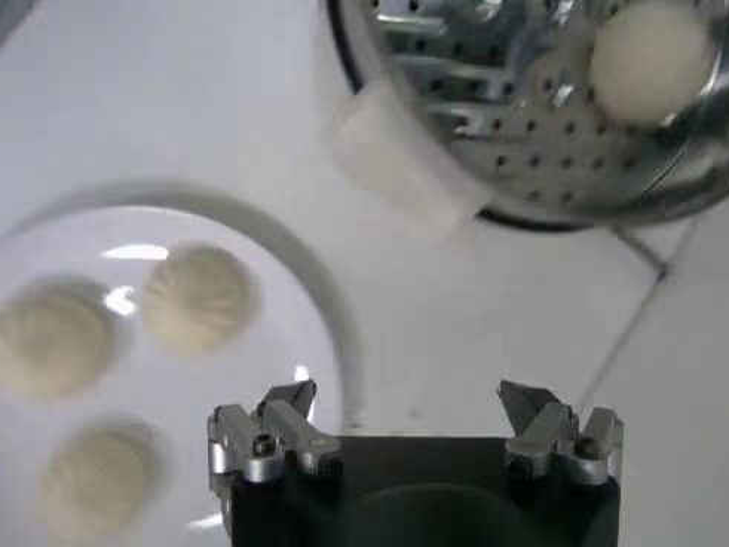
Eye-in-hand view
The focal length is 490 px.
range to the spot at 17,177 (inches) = 15.1
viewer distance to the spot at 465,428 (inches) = 18.3
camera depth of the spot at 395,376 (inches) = 17.6
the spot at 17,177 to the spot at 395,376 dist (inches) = 13.7
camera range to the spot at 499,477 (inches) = 5.7
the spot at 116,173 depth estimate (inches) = 15.7
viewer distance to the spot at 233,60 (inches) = 16.2
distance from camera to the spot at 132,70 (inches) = 15.6
